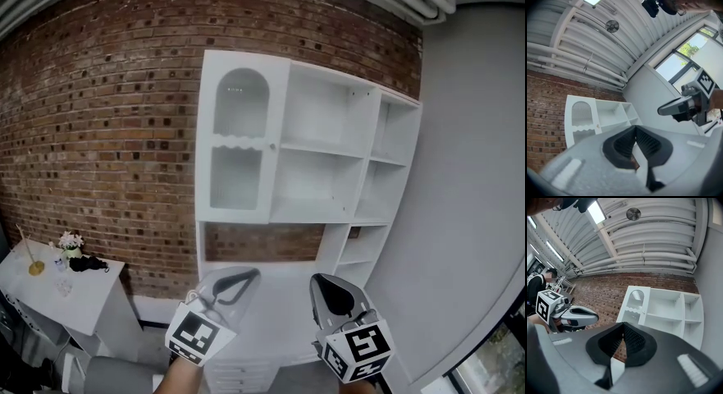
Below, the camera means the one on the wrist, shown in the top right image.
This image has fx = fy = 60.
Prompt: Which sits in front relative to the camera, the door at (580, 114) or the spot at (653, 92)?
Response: door at (580, 114)

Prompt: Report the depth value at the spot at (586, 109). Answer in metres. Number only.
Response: 0.529

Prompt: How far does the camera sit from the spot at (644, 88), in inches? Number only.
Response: 52.4

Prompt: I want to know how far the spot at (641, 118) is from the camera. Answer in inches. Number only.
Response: 49.7

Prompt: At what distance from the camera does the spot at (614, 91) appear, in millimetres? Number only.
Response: 1645

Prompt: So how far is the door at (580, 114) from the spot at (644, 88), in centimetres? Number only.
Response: 129.7

